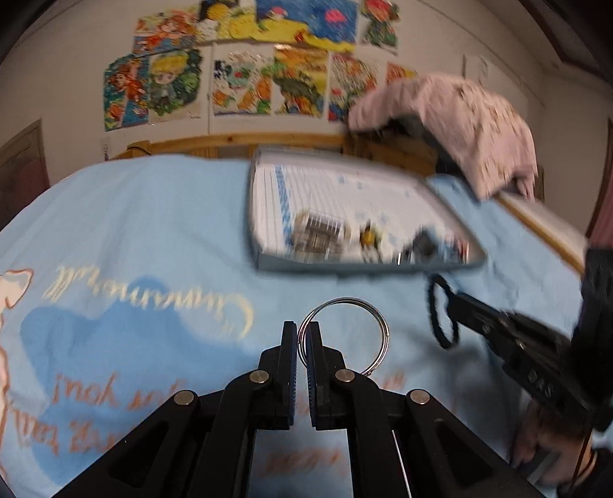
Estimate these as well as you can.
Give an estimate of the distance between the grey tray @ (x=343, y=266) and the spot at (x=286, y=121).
102.0 centimeters.

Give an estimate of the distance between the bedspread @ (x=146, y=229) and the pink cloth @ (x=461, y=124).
72.6 centimeters.

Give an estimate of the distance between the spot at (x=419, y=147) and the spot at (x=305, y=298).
82.1 centimeters.

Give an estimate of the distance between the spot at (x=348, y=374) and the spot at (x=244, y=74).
117.8 centimeters.

